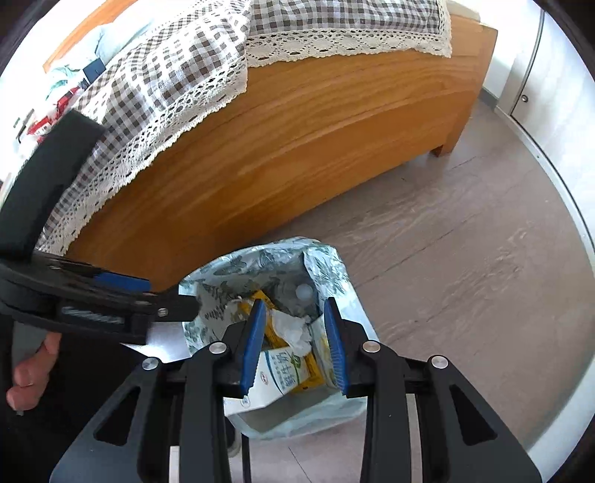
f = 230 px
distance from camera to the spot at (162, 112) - 15.4 cm.
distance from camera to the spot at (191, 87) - 14.6 cm.
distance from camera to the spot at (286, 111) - 24.1 cm.
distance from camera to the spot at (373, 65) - 21.1 cm.
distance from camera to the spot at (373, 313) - 45.7 cm.
